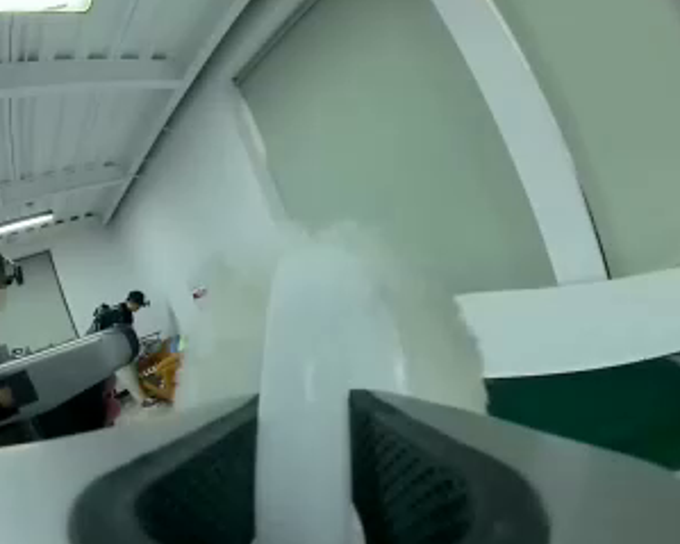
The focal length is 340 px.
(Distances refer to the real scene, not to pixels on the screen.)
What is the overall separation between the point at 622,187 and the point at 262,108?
2122 millimetres

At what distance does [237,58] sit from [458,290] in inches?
79.07

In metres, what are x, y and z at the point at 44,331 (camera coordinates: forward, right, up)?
(3.657, -3.838, -0.921)

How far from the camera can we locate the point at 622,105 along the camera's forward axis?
1027mm

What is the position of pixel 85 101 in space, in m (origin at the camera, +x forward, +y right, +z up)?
(1.941, -1.891, 1.201)

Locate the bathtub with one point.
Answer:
[615,356]

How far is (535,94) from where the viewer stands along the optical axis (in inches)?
44.62

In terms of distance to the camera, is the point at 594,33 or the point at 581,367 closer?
the point at 581,367

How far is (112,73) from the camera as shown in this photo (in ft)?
5.54

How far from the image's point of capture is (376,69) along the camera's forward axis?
1586 mm

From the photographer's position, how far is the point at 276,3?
1572mm

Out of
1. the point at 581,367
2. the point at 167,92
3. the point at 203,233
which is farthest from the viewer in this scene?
the point at 203,233

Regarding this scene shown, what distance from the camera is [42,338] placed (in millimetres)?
3625

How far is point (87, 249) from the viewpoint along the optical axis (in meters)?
4.03

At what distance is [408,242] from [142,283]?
3877mm

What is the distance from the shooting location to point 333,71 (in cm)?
173.6

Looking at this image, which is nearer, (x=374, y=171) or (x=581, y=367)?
(x=581, y=367)

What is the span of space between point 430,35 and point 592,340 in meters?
1.52
